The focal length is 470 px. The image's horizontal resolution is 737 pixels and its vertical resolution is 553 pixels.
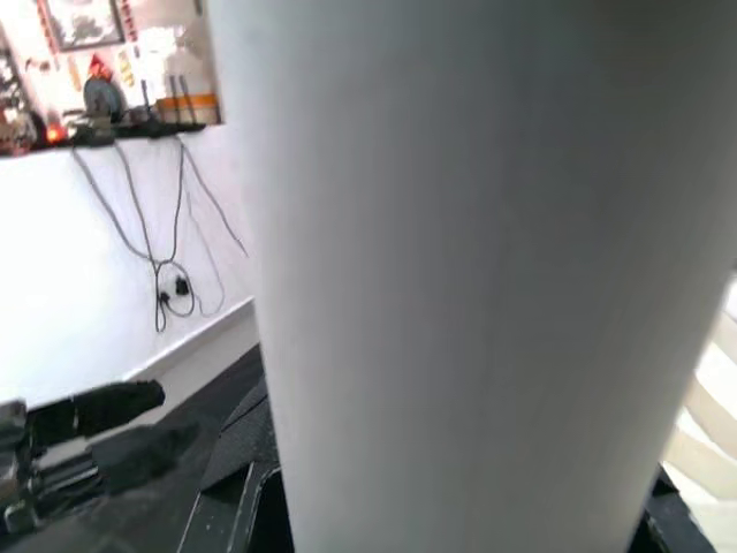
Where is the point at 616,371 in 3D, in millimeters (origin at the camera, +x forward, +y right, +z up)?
(49, 26, -11)

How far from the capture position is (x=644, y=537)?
6.2 centimetres

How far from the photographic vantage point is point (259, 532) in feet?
0.202

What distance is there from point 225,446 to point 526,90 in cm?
6.4

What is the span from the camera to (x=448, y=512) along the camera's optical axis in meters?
0.057

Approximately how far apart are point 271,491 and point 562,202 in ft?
0.176

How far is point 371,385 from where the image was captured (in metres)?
0.052

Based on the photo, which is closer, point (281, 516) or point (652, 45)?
point (652, 45)

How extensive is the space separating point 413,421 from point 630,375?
2.4 cm

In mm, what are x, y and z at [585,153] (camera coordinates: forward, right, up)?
(41, 19, 10)

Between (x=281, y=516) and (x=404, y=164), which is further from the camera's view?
(x=281, y=516)

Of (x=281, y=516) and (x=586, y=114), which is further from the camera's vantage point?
(x=281, y=516)

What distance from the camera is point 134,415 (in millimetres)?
287

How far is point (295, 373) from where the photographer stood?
0.187ft

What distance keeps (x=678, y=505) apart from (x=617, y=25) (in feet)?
0.202

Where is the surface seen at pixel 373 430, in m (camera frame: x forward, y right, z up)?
(0.054, 0.000, -0.018)

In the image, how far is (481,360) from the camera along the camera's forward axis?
1.90 inches

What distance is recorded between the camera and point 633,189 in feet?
0.139

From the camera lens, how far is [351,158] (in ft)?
0.146

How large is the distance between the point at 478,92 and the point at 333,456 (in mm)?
44

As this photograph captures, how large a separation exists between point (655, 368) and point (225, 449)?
60 mm
